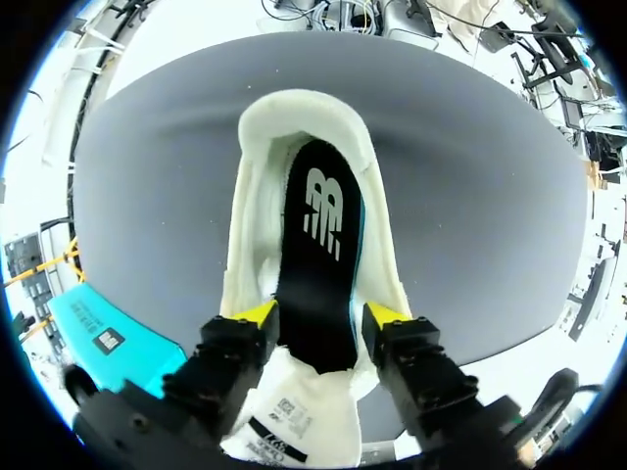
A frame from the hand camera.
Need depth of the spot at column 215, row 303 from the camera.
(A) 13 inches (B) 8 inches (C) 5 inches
B

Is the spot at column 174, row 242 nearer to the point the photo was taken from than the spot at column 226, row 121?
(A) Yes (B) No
B

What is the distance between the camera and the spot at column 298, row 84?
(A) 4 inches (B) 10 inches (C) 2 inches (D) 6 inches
D

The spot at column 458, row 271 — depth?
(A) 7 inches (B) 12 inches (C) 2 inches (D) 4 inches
A

